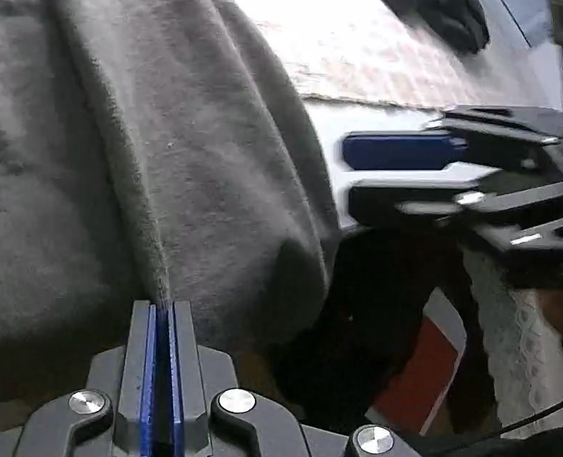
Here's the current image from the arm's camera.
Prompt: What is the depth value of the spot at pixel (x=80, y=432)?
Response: Around 2.7 inches.

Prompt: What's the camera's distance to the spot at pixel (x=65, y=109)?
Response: Around 5.1 inches.

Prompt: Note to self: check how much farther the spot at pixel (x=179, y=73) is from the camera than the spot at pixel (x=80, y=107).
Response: Around 0.8 inches.

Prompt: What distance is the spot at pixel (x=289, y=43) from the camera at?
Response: Around 9.2 inches.

